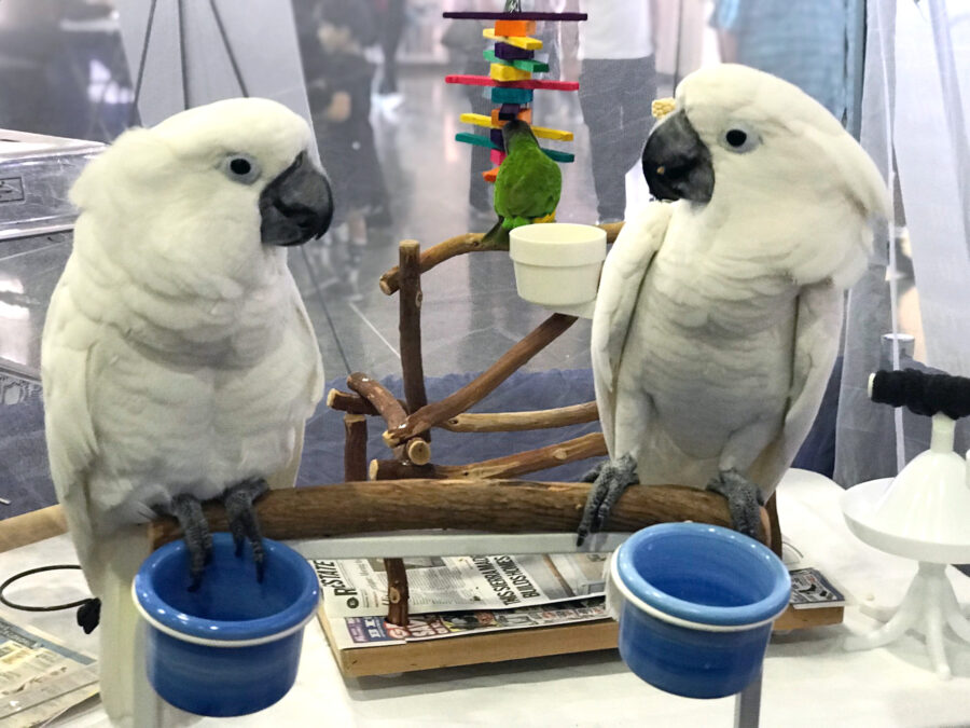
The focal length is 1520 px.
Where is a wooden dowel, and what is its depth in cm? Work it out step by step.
Position in the image: (458, 509)
Edges: (148, 526), (764, 513)
Apparent span = √((764 − 148)² + (526 − 513)²) = 616 px
Actual span ≈ 43.7 cm
Distance from the camera = focal length × actual span / apparent span = 1520 × 43.7 / 616 = 107.8 cm
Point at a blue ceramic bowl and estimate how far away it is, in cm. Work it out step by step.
Position in the image: (225, 626)
Edges: (150, 677), (312, 569)
Apparent span = √((312 − 150)² + (677 − 569)²) = 195 px
Actual span ≈ 12.1 cm
Distance from the camera = focal length × actual span / apparent span = 1520 × 12.1 / 195 = 94.3 cm
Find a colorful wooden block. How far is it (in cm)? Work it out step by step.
Position in the image: (513, 15)
Edges: (441, 14), (589, 16)
Apparent span = √((589 − 441)² + (16 − 14)²) = 148 px
Actual span ≈ 17.2 cm
Distance from the camera = focal length × actual span / apparent span = 1520 × 17.2 / 148 = 176.6 cm
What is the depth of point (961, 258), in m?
1.84
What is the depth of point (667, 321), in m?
1.22
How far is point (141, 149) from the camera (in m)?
1.05
